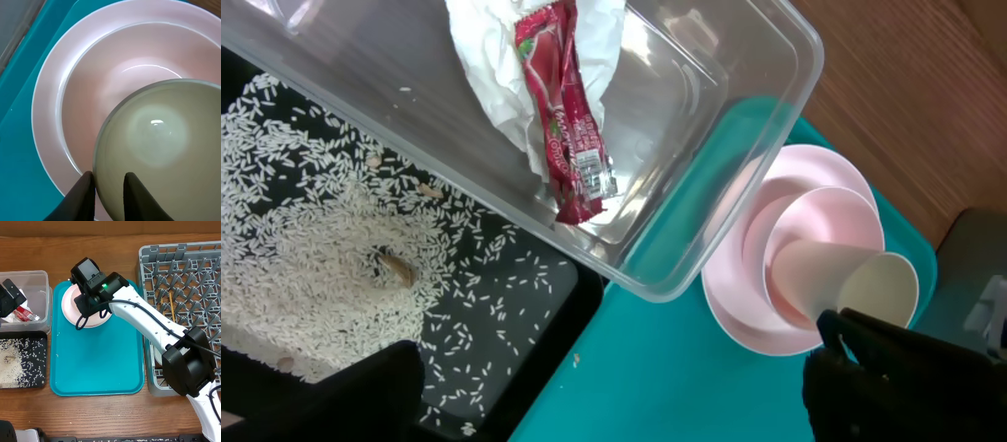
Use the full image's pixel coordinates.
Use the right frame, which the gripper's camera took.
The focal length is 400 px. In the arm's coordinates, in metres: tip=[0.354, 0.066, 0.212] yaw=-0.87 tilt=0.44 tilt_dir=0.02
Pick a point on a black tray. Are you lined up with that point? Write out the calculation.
Black tray: pixel (543, 294)
Where the gripper would land: (532, 234)
Offset right in the image: about 0.008 m
Offset up in the image: about -0.048 m
Image right, in the arm's axes = (cos(yaw), sin(yaw)) = (cos(-0.87), sin(-0.87)) = (0.645, -0.764)
Image up, in the arm's axes = (-sin(yaw), cos(yaw)) = (0.764, 0.645)
Move = offset right * image right + offset up * image up = 0.008 * (0.645, -0.764) + (-0.048) * (0.764, 0.645) = (-0.032, -0.037) m
Goal = tip + move = (0.354, 0.066) + (-0.032, -0.037) = (0.322, 0.029) m
Length of the move = sqrt((-0.032)^2 + (-0.037)^2) = 0.049 m
Lined up (within 0.02 m)? 0.049 >= 0.02, so no
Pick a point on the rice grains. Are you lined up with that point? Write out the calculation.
Rice grains: pixel (320, 234)
Where the gripper would land: (532, 234)
Offset right in the image: about -0.137 m
Offset up in the image: about 0.004 m
Image right, in the arm's axes = (cos(yaw), sin(yaw)) = (cos(-0.87), sin(-0.87)) = (0.645, -0.764)
Image up, in the arm's axes = (-sin(yaw), cos(yaw)) = (0.764, 0.645)
Move = offset right * image right + offset up * image up = -0.137 * (0.645, -0.764) + 0.004 * (0.764, 0.645) = (-0.085, 0.107) m
Goal = tip + move = (0.354, 0.066) + (-0.085, 0.107) = (0.269, 0.173) m
Length of the move = sqrt((-0.085)^2 + 0.107^2) = 0.137 m
Lined up (within 0.02 m)? 0.137 >= 0.02, so no
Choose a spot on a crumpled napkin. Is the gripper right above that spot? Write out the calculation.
Crumpled napkin: pixel (486, 49)
Where the gripper would land: (532, 234)
Offset right in the image: about -0.029 m
Offset up in the image: about 0.120 m
Image right, in the arm's axes = (cos(yaw), sin(yaw)) = (cos(-0.87), sin(-0.87)) = (0.645, -0.764)
Image up, in the arm's axes = (-sin(yaw), cos(yaw)) = (0.764, 0.645)
Move = offset right * image right + offset up * image up = -0.029 * (0.645, -0.764) + 0.120 * (0.764, 0.645) = (0.073, 0.100) m
Goal = tip + move = (0.354, 0.066) + (0.073, 0.100) = (0.427, 0.166) m
Length of the move = sqrt(0.073^2 + 0.100^2) = 0.124 m
Lined up (within 0.02 m)? 0.124 >= 0.02, so no
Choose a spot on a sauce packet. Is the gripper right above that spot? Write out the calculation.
Sauce packet: pixel (560, 117)
Where the gripper would land: (532, 234)
Offset right in the image: about 0.014 m
Offset up in the image: about 0.080 m
Image right, in the arm's axes = (cos(yaw), sin(yaw)) = (cos(-0.87), sin(-0.87)) = (0.645, -0.764)
Image up, in the arm's axes = (-sin(yaw), cos(yaw)) = (0.764, 0.645)
Move = offset right * image right + offset up * image up = 0.014 * (0.645, -0.764) + 0.080 * (0.764, 0.645) = (0.070, 0.041) m
Goal = tip + move = (0.354, 0.066) + (0.070, 0.041) = (0.424, 0.107) m
Length of the move = sqrt(0.070^2 + 0.041^2) = 0.081 m
Lined up (within 0.02 m)? 0.081 >= 0.02, so no
